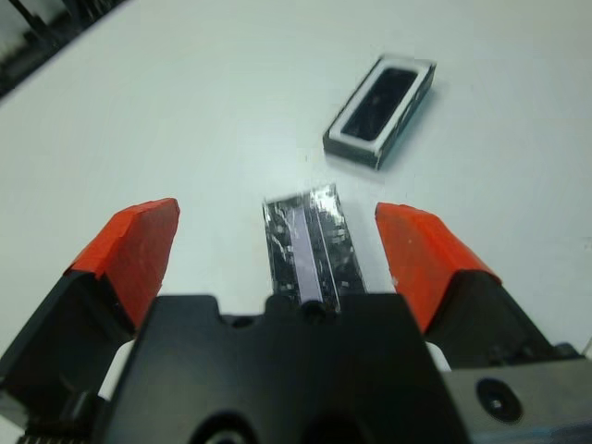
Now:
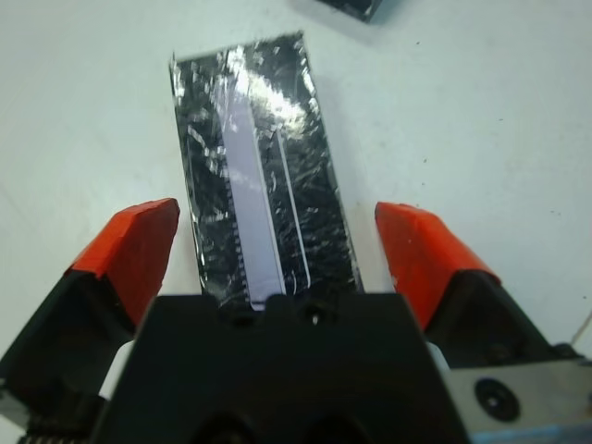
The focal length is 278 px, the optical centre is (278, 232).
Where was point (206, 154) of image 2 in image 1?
[282, 250]
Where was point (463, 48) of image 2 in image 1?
[442, 181]
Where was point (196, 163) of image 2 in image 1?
[276, 255]
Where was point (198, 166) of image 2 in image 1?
[277, 257]
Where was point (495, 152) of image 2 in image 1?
[473, 245]
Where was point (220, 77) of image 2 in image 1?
[290, 210]
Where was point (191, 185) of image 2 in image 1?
[273, 268]
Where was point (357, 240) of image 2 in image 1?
hidden
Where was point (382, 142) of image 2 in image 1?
hidden
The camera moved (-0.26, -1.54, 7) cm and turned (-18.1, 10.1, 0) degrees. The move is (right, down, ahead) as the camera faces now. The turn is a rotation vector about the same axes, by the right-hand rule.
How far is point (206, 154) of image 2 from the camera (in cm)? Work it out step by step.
In image 1: (282, 250)
Lens distortion: small
Without the rotation = (282, 250) rotated by (18.1, -10.1, 0) degrees = (232, 160)
Shift in x = 232 - 206 = 26 px
Pixels from centre = 232 - 278 = -46 px
Depth = (focal length × move right - pixels from centre × move ahead) / shift = (278 × (-0.26) - (-46) × 7) / 26 = (-72.28 - (-322)) / 26 = 249.72 / 26 = 9.6 cm
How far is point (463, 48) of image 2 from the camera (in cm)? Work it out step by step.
In image 1: (442, 181)
Lens distortion: small
Without the rotation = (442, 181) rotated by (18.1, -10.1, 0) degrees = (395, 90)
Shift in x = 395 - 463 = -68 px
Pixels from centre = 395 - 278 = 117 px
Depth = (focal length × move right - pixels from centre × move ahead) / shift = (278 × (-0.26) - 117 × 7) / (-68) = (-72.28 - 819) / (-68) = -891.28 / (-68) = 13.1 cm
